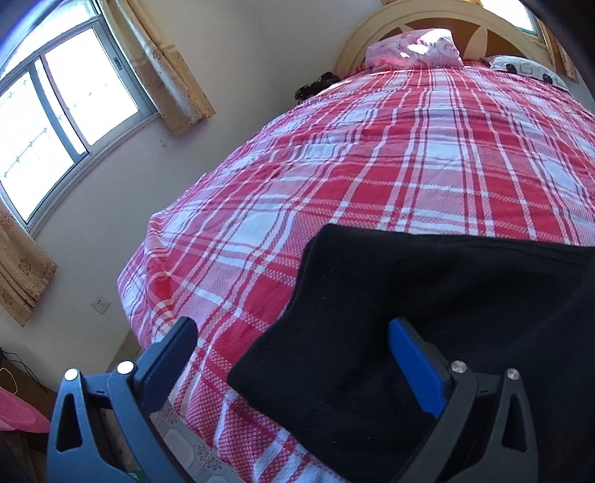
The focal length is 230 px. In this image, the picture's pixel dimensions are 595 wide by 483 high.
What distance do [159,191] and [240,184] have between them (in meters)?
1.053

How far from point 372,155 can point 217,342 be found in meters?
0.257

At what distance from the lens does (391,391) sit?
8.6 cm

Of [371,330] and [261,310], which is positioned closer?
[371,330]

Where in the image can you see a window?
(63, 123)

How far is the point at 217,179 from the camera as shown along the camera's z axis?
1.297 ft

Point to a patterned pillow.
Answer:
[528, 69]

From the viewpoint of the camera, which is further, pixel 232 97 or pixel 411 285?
pixel 232 97

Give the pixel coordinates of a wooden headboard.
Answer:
[369, 29]

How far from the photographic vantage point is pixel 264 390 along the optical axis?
10.1cm

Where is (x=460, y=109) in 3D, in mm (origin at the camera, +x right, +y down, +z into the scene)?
(288, -244, 246)

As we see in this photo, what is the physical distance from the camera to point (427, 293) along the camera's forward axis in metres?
0.106

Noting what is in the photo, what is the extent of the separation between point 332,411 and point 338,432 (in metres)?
0.012

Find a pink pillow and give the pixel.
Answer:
[412, 47]

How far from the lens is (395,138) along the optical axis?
0.257 m

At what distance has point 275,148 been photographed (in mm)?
387

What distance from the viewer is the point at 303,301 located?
131 mm

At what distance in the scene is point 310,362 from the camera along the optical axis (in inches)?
4.14

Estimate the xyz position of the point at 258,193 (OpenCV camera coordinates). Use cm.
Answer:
(-4.0, -7.4, 27.3)

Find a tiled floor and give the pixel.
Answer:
(194, 445)

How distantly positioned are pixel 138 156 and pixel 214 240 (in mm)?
1145

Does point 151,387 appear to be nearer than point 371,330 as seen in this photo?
Yes
